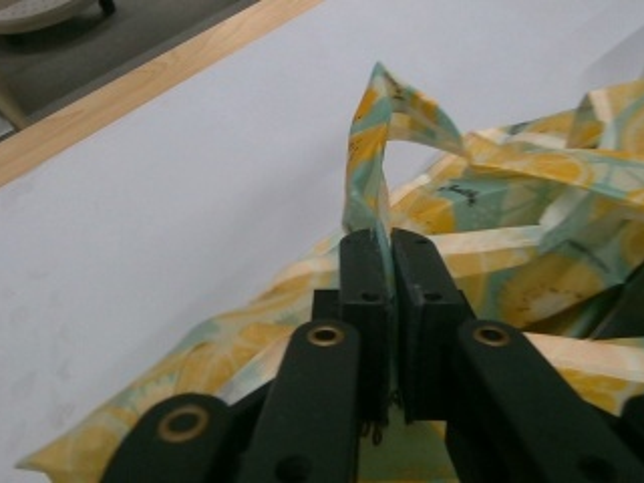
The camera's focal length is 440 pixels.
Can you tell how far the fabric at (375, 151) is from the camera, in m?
0.115 m.
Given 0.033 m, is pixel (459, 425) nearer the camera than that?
No.
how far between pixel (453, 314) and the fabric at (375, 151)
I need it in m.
0.054 m.
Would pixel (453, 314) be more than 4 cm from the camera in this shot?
Yes.
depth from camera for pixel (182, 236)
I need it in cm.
35.4 cm.
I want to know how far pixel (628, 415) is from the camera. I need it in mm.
55 mm.
